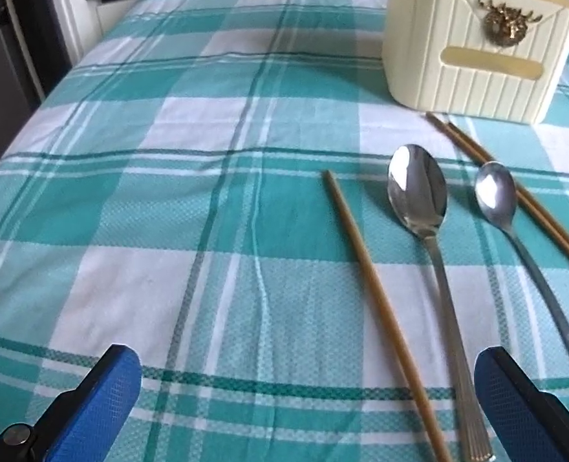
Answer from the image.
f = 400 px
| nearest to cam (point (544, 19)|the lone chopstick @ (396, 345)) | lone chopstick @ (396, 345) |
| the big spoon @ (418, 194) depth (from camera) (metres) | 0.244 |
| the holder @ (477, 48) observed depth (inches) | 10.7 |
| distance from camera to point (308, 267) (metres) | 0.230 |
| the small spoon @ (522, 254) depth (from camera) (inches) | 8.9 |
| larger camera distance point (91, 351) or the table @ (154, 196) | table @ (154, 196) |
